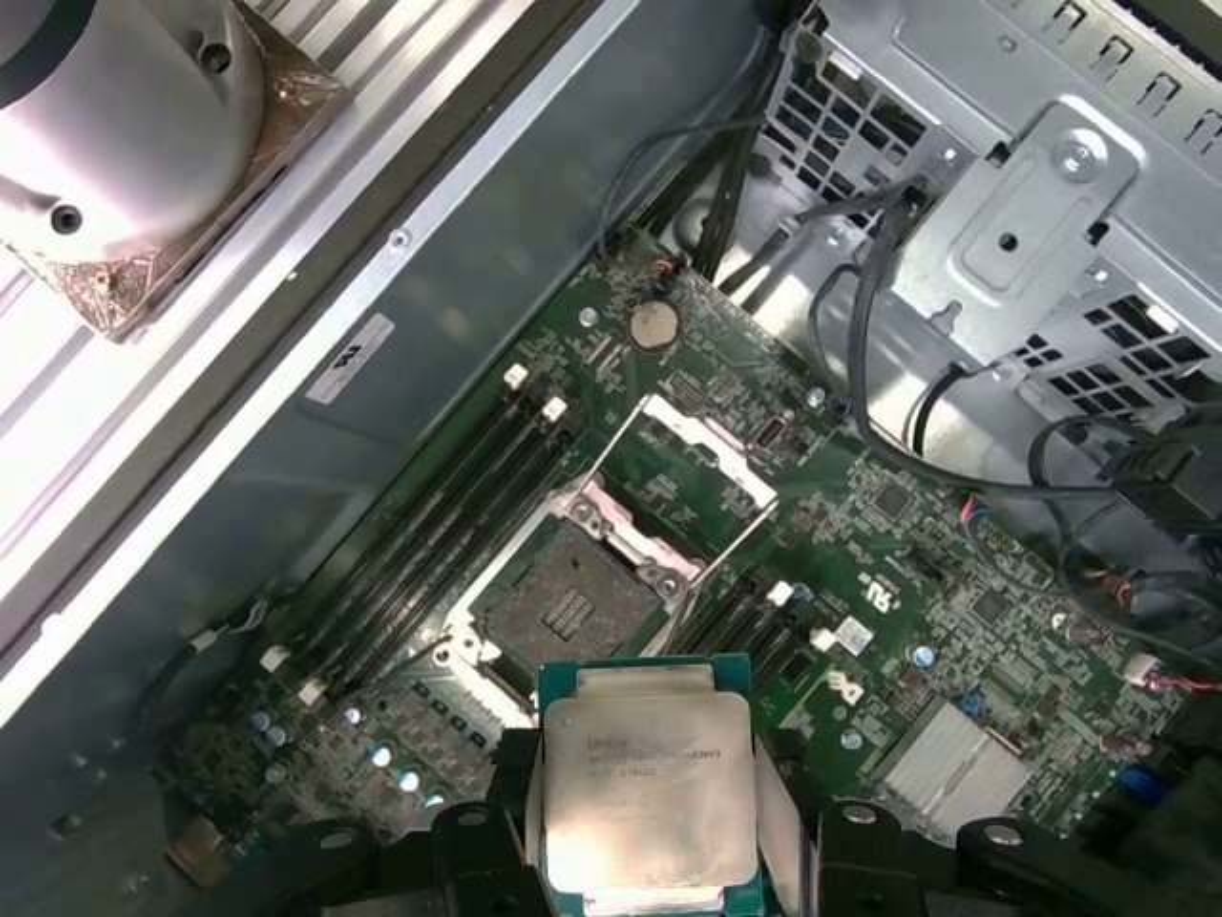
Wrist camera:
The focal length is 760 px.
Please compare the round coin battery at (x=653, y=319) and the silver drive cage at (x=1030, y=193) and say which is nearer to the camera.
silver drive cage
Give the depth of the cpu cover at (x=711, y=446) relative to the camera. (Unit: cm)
28.6
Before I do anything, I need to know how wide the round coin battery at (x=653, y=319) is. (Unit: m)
0.021
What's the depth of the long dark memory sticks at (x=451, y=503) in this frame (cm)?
31.4
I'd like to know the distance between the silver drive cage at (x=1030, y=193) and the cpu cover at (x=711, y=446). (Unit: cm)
13.2
